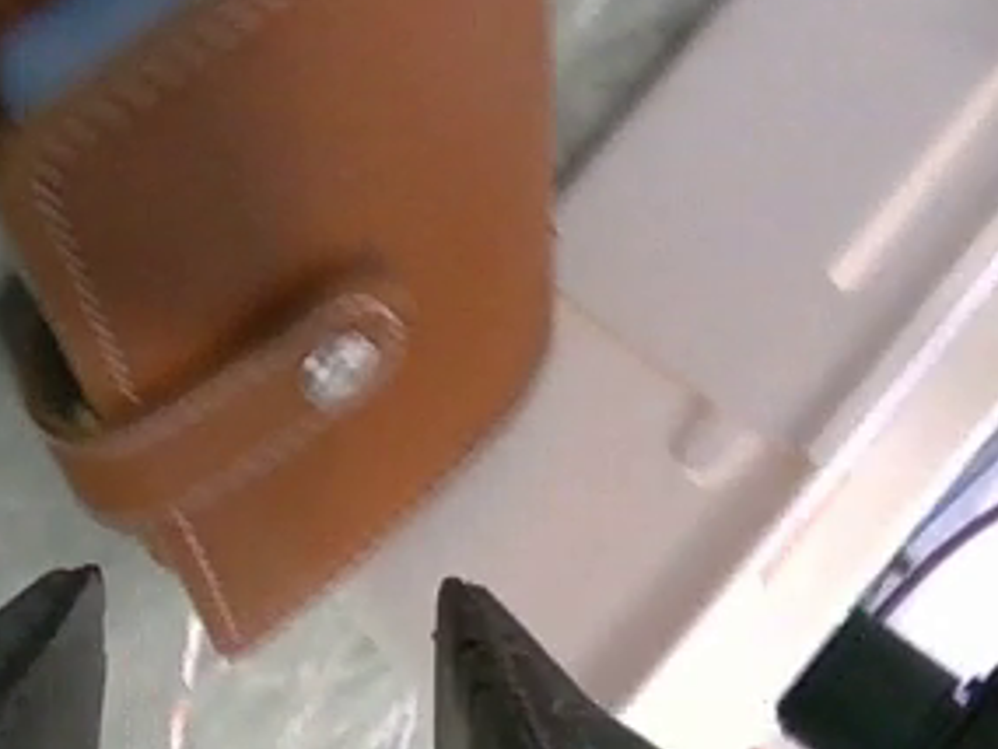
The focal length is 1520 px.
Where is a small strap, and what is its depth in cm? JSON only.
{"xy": [152, 463], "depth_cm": 16.2}
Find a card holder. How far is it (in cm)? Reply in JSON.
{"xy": [243, 50], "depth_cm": 13.3}
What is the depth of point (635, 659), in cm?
20.8
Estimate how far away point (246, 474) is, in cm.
17.3
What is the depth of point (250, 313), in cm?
15.8
